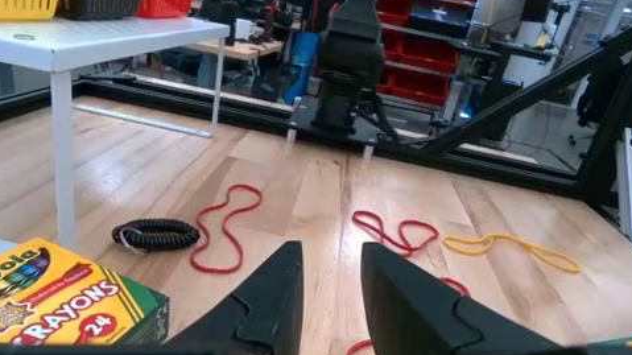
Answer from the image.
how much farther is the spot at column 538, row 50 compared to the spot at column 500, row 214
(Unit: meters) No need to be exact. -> 2.84
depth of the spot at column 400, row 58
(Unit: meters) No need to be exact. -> 4.00
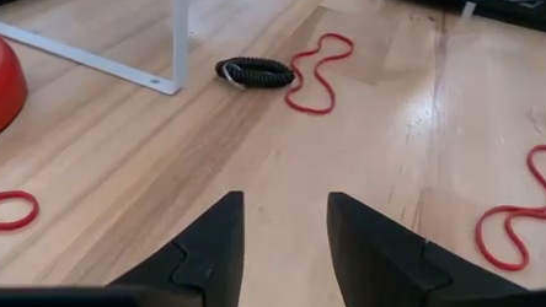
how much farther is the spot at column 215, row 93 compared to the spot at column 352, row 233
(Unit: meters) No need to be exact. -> 0.20
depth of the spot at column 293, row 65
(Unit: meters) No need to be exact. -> 0.34
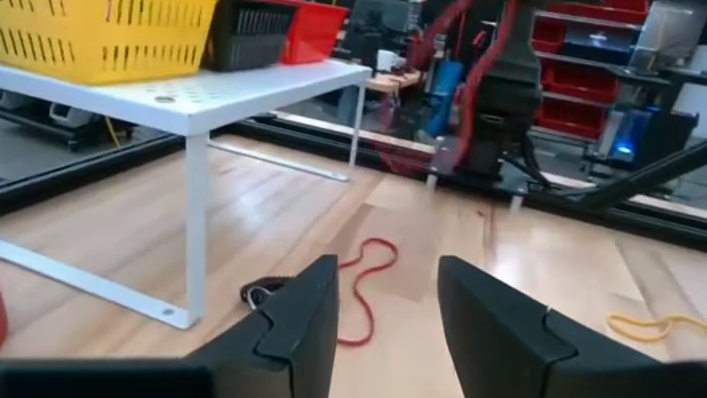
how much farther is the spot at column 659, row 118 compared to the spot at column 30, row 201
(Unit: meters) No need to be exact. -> 2.69
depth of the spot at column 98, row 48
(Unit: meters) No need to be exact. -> 0.22
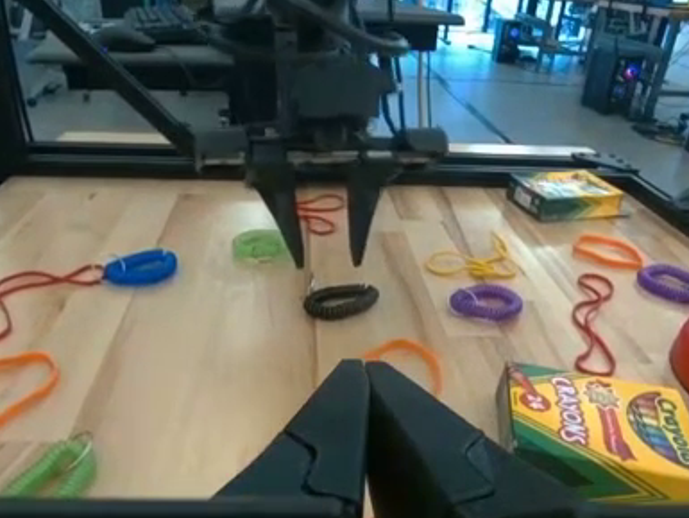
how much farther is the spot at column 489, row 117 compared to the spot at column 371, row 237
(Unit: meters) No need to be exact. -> 3.69
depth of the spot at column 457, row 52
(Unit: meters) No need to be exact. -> 5.59
